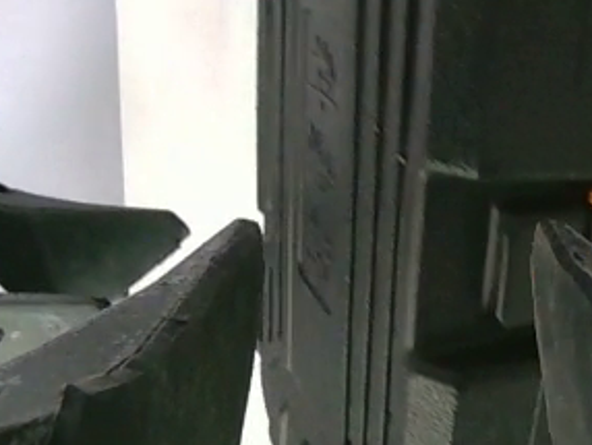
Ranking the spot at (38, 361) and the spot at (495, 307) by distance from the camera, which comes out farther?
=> the spot at (495, 307)
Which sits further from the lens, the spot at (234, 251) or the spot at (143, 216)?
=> the spot at (143, 216)
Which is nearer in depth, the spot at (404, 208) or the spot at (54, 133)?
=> the spot at (404, 208)
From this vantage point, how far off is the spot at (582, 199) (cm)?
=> 16 centimeters
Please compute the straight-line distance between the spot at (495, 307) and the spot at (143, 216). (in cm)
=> 19 centimeters
